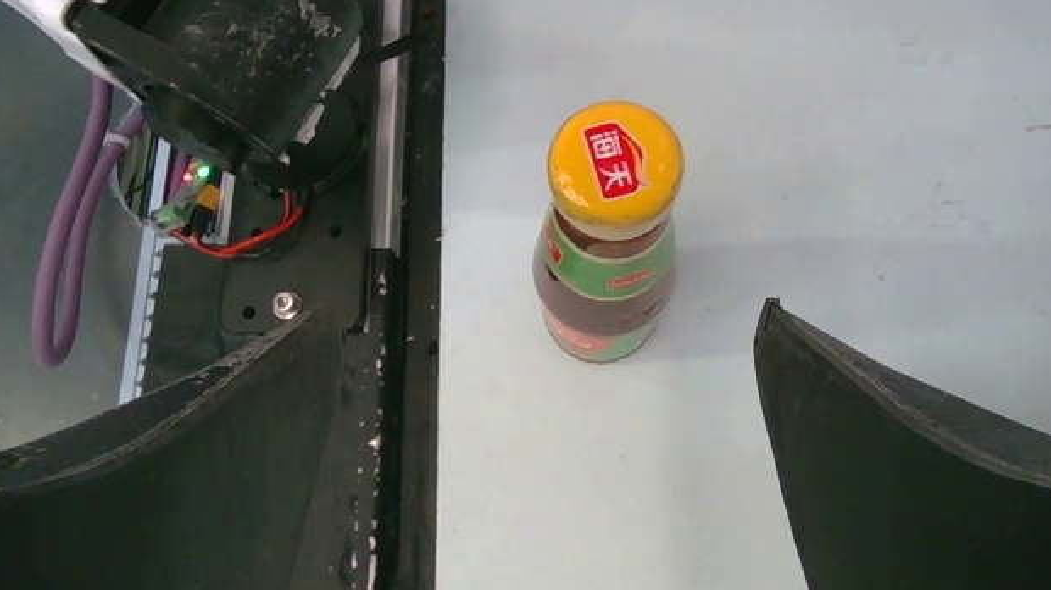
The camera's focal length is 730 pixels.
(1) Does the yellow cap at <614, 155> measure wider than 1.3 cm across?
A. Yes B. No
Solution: A
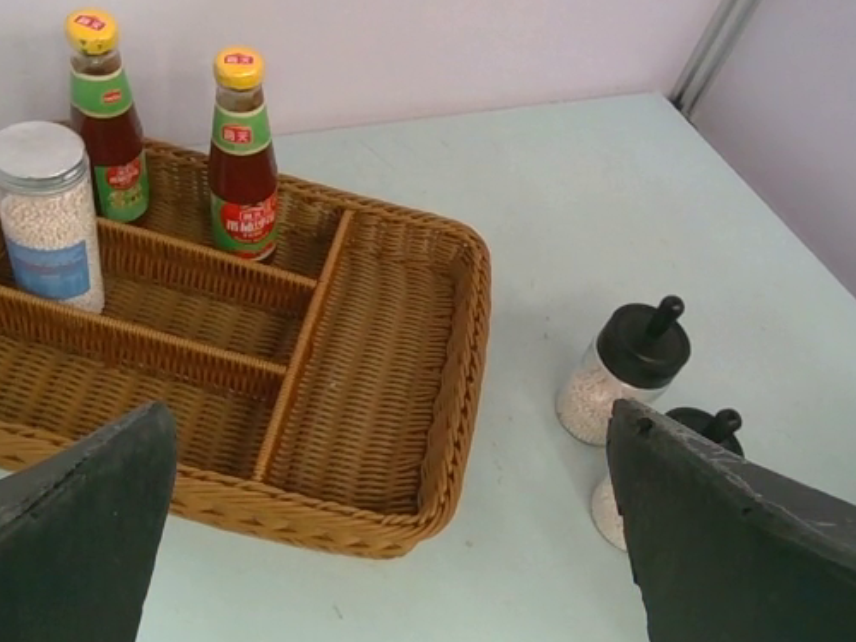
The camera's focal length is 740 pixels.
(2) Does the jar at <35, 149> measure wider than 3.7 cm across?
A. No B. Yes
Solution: B
